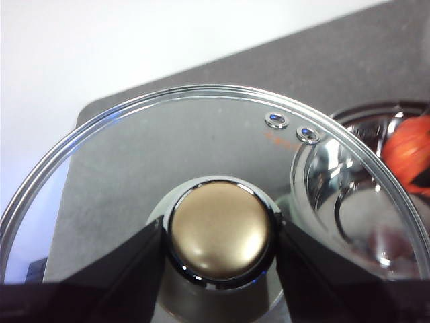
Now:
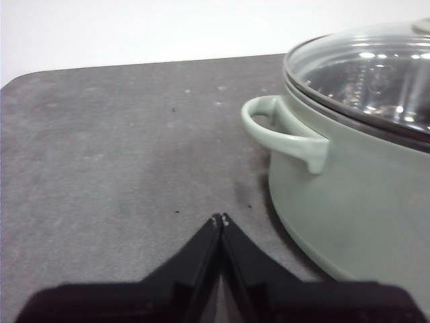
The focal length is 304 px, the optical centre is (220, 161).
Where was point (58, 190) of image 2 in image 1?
hidden
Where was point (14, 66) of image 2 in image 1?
[76, 103]
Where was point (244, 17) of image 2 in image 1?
[256, 15]
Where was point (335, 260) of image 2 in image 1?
hidden
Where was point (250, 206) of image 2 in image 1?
hidden
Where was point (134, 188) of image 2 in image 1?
hidden
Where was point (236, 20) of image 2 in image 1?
[249, 20]
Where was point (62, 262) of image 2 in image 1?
hidden
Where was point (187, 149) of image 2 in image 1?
hidden
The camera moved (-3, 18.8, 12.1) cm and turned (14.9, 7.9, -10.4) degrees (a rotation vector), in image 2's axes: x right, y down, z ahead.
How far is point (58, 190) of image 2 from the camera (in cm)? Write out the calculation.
In image 1: hidden, so can't triangulate
Depth by eye ~ 33.6 cm
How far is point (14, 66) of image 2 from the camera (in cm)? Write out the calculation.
In image 1: (76, 103)
Lens distortion: small
Without the rotation = (76, 103) rotated by (-14.9, -7.9, 10.4) degrees = (32, 151)
Shift in y = 151 - 66 = 85 px
Pixels from centre = 151 - 161 = -10 px
Depth = (focal length * move down - pixels from centre * move ahead) / shift = (304 * 18.8 - (-10) * 12.1) / 85 = (5715.2 - (-121)) / 85 = 5836.2 / 85 = 68.7 cm
